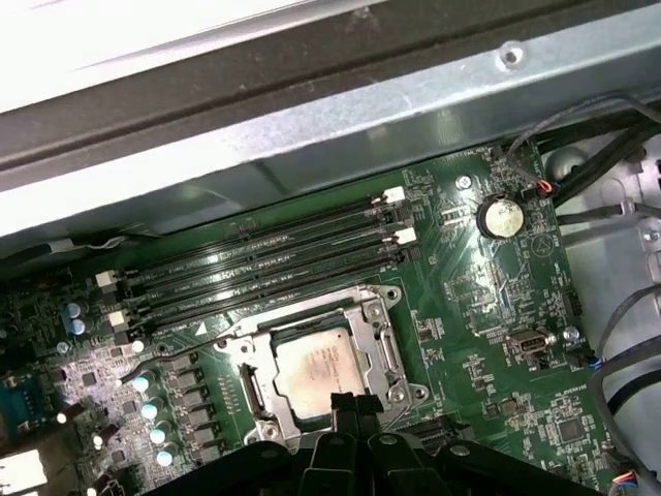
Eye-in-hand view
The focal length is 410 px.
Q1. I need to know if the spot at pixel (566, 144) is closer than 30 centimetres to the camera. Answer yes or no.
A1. yes

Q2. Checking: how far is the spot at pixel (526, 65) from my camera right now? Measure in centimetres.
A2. about 6.7 centimetres

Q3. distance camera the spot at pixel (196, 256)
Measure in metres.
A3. about 0.214 metres

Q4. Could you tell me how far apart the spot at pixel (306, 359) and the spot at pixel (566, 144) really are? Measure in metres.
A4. about 0.189 metres

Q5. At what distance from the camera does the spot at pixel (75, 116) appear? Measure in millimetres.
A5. about 64 millimetres

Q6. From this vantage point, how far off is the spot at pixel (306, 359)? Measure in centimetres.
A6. about 21.1 centimetres

